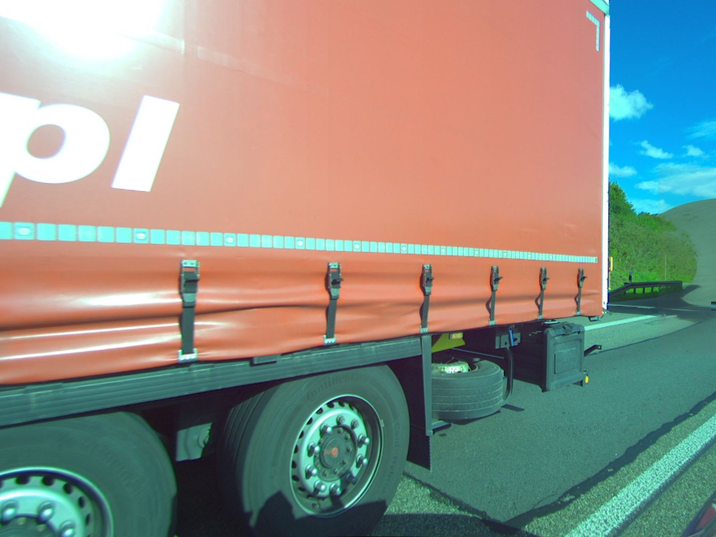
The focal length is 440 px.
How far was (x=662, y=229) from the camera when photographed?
48.7 m

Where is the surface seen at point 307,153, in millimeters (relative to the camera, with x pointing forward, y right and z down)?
(2058, -233, -512)

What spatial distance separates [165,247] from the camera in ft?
6.03

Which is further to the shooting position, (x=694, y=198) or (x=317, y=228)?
(x=694, y=198)

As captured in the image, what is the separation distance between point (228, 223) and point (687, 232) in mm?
15739

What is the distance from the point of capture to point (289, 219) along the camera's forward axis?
238 cm

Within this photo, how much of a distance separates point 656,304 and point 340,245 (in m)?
18.2

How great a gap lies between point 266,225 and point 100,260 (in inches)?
30.3

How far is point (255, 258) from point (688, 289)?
50.0 ft

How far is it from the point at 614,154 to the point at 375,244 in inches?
119

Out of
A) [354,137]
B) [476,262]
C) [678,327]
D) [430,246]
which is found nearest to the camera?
[354,137]

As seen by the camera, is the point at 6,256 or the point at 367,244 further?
the point at 367,244

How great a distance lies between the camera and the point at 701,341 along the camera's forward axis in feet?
27.6

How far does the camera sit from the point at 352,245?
2.34 metres

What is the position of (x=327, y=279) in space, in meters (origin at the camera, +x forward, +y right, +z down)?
(2.10, -0.15, 0.05)

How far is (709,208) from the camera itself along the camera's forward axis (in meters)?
12.9

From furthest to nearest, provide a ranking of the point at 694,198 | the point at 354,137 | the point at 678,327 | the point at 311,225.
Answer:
the point at 694,198, the point at 678,327, the point at 311,225, the point at 354,137

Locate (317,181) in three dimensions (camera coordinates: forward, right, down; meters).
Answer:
(2.07, -0.19, -0.39)

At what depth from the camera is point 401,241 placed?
2.51 m

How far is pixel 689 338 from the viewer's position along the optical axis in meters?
8.85

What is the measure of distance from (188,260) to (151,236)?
0.62ft

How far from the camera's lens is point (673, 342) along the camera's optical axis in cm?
831
